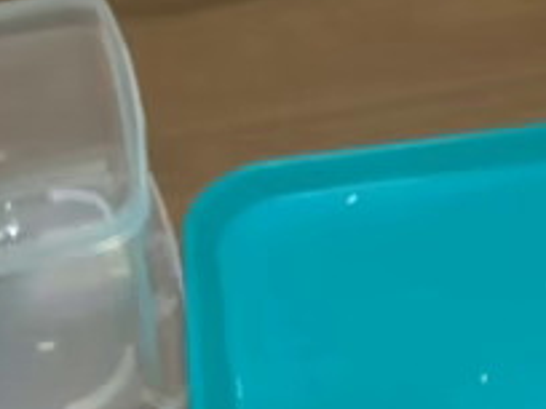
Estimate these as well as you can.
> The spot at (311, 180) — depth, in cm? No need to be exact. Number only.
44
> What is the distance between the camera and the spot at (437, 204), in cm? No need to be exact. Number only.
43
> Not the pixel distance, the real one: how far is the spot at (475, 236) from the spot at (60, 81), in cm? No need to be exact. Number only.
21
